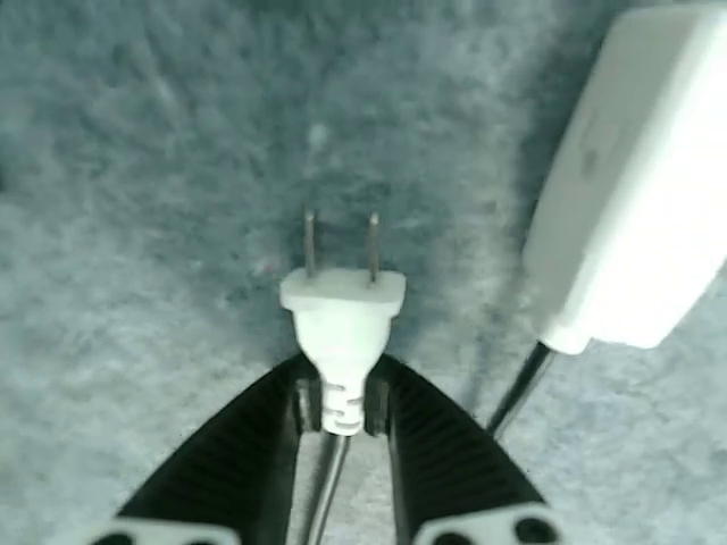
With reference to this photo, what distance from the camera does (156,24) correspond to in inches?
3.55

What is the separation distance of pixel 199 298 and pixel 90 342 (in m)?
0.029

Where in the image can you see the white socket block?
[637,182]

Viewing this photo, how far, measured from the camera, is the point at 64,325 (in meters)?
0.117

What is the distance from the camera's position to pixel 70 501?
0.144 m

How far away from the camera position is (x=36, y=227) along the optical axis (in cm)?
10.7

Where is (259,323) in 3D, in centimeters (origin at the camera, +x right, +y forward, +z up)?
(-2.7, 11.6, -1.1)

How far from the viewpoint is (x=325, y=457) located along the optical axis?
5.24 inches

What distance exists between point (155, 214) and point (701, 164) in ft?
0.318

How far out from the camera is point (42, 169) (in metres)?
0.101

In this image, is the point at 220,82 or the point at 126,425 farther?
the point at 126,425

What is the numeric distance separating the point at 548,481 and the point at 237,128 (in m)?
0.116

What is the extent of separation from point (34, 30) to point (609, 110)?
10.0cm

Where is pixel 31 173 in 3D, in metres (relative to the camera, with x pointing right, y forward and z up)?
(-0.069, 0.102, 0.020)

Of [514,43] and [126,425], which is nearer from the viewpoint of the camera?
[514,43]

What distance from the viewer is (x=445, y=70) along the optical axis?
93 millimetres

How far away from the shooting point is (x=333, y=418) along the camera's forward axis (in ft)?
0.378

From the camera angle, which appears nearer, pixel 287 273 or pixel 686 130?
pixel 686 130
